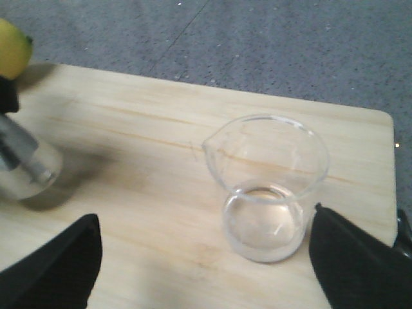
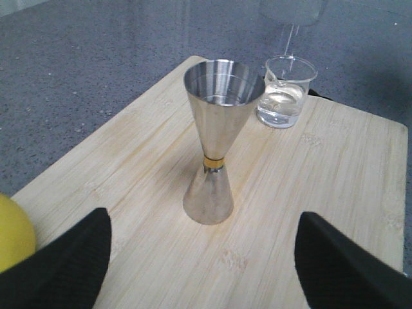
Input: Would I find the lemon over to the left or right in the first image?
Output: Left
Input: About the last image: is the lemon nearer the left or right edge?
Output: Left
